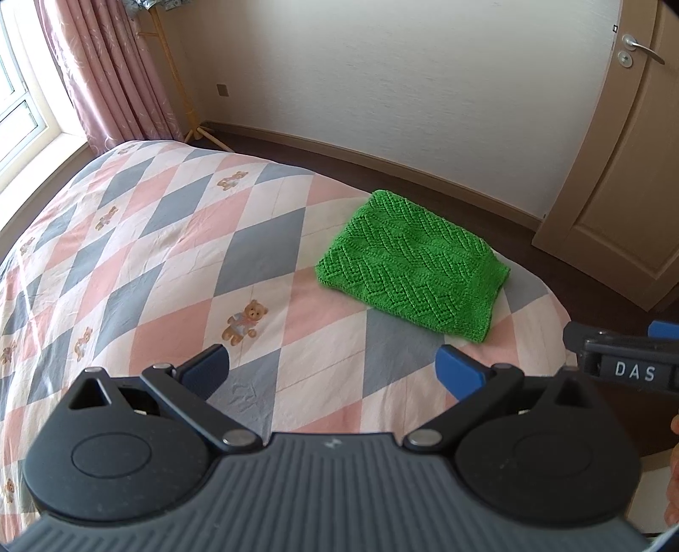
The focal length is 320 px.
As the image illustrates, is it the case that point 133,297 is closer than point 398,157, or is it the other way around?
point 133,297

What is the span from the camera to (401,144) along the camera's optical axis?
4.759 ft

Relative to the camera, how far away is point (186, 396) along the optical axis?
77 millimetres

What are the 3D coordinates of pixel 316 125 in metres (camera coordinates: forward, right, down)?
(1.635, -0.096, -0.807)

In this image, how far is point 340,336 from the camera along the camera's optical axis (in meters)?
0.459

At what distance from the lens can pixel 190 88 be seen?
5.780 feet

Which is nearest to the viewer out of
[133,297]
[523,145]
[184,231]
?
[133,297]

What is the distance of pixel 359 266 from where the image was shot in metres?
0.505

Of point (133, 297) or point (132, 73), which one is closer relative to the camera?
point (133, 297)

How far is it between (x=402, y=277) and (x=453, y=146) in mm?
1095

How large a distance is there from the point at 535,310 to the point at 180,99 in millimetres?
2234

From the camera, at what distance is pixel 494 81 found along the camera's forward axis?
940mm

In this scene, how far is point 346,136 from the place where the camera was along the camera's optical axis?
62.78 inches

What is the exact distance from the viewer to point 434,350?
1.442ft

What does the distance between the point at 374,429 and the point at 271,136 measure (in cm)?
189.8

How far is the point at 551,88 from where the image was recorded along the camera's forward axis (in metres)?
0.810

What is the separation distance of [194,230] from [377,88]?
3.651 feet

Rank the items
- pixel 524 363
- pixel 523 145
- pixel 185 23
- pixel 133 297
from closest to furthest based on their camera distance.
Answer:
pixel 524 363 → pixel 133 297 → pixel 523 145 → pixel 185 23

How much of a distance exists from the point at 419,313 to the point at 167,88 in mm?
1966

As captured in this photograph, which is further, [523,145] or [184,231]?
[523,145]

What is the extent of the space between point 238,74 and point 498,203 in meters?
1.622

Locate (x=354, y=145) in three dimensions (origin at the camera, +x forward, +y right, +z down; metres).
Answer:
(1.620, 0.112, -0.681)

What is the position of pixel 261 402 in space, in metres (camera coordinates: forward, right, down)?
(0.411, -0.103, 0.187)
